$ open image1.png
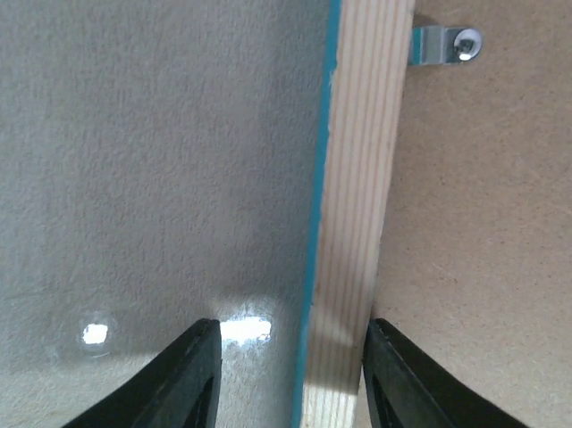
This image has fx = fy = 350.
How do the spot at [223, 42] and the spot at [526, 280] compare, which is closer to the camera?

The closer one is the spot at [223, 42].

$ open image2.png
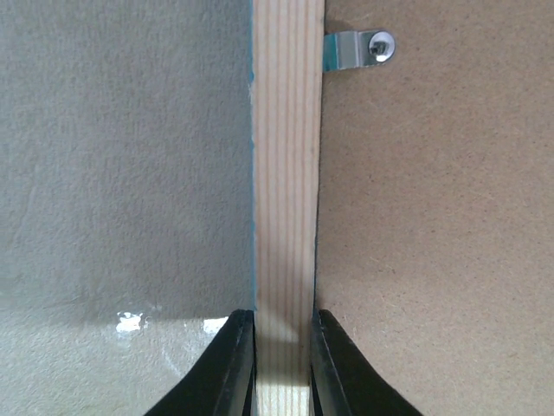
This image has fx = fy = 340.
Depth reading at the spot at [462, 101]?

3.5 inches, roughly.

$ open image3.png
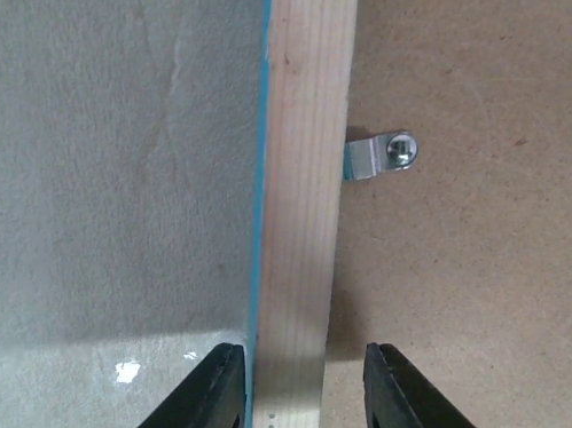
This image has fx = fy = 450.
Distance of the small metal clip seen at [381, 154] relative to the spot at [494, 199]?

They're about 1.2 inches apart.

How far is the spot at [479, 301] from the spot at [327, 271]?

The distance is about 1.7 inches.

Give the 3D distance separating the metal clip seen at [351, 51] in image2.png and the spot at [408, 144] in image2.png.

It's about 1.1 inches.

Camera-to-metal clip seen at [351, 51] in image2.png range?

I'd say 3.1 inches.

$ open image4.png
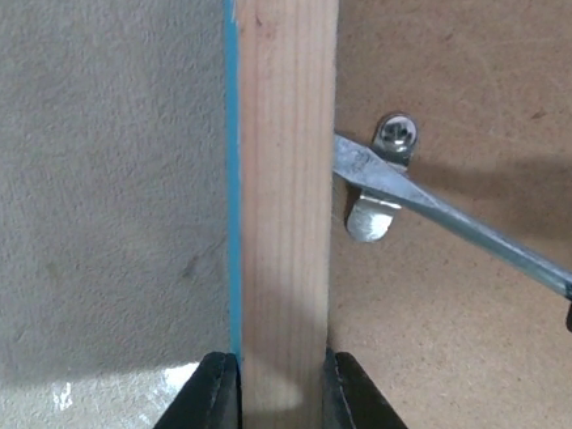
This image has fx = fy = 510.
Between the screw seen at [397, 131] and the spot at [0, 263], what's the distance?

Roughly 2.9 inches.

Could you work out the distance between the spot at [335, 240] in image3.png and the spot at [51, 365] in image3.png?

Best guess: 2.9 inches.

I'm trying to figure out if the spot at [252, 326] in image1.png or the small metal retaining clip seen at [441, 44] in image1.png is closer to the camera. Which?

Should be the small metal retaining clip seen at [441, 44] in image1.png.

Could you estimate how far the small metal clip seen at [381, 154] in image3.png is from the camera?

About 3.6 inches from the camera.

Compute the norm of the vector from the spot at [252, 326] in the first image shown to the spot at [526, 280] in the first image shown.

The distance is about 3.5 inches.

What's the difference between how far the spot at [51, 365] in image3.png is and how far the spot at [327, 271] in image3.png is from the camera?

It's 0.8 inches farther away.

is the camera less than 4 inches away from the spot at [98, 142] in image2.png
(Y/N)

Y

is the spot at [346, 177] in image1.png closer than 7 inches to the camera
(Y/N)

Y

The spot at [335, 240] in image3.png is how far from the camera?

I'd say 3.4 inches.

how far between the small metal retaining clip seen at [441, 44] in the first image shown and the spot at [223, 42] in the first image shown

It's about 2.0 inches.

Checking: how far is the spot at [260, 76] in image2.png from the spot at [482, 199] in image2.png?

About 2.9 inches, straight-line.

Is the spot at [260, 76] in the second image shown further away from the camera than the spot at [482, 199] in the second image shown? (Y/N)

N

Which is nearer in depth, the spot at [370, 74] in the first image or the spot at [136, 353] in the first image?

The spot at [370, 74] in the first image is closer to the camera.

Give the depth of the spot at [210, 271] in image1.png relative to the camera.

Roughly 3.7 inches.

